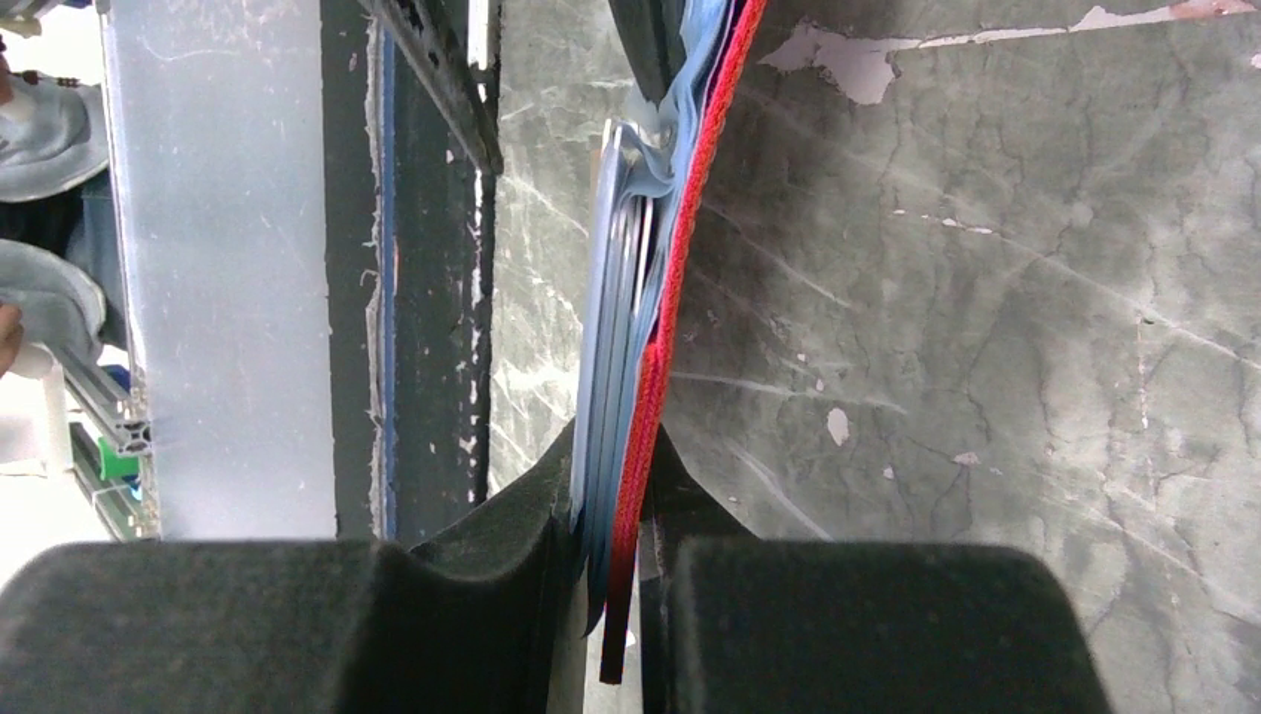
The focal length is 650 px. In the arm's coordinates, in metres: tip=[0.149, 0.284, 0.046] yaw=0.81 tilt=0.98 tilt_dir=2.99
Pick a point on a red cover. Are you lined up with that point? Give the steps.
Red cover: pixel (655, 372)
Spot straight below the gripper: (709, 410)
Gap right in the image ≈ 0.049 m, ignoring height (the point only appears left of the landing spot because of the viewpoint)
Gap up in the image ≈ 0.024 m
Image right, in the arm's axes = (cos(yaw), sin(yaw)) = (cos(0.81), sin(0.81)) = (0.689, 0.724)
Image up, in the arm's axes = (-sin(yaw), cos(yaw)) = (-0.724, 0.689)
Move = gap right · image right + gap up · image up = 0.049 · (0.689, 0.724) + 0.024 · (-0.724, 0.689) = (0.016, 0.052) m
Target = tip + move = (0.149, 0.284) + (0.016, 0.052) = (0.165, 0.336) m
Length of the move = √(0.016² + 0.052²) = 0.054 m
Lined up (within 0.02 m)? 0.054 ≥ 0.02, so no
